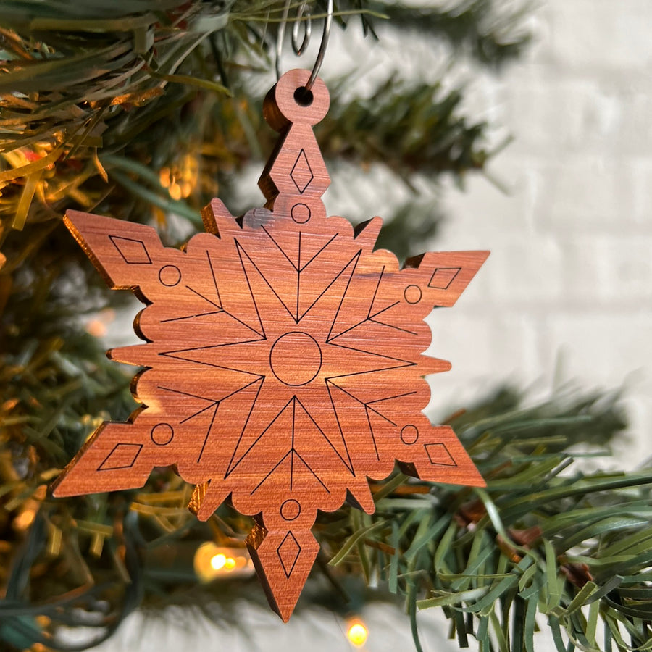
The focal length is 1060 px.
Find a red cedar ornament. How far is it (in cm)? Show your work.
Position in the image: (275, 357)
Edge pixels: (271, 605), (293, 70)
Size in pixels = √((293 - 271)² + (605 - 70)²) = 535 px
Physical size ≈ 9.4 cm
Distance from the camera = focal length · physical size / size in pixels = 1060 · 9.4 / 535 = 18.6 cm
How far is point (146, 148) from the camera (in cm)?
19.9
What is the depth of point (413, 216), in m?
0.267
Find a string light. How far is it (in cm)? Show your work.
Position in the image: (222, 562)
Edge pixels: (194, 561), (253, 564)
Size in pixels = √((253 - 194)² + (564 - 561)²) = 59 px
Physical size ≈ 1.2 cm
Distance from the camera = focal length · physical size / size in pixels = 1060 · 1.2 / 59 = 21.6 cm
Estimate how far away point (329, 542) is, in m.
0.202
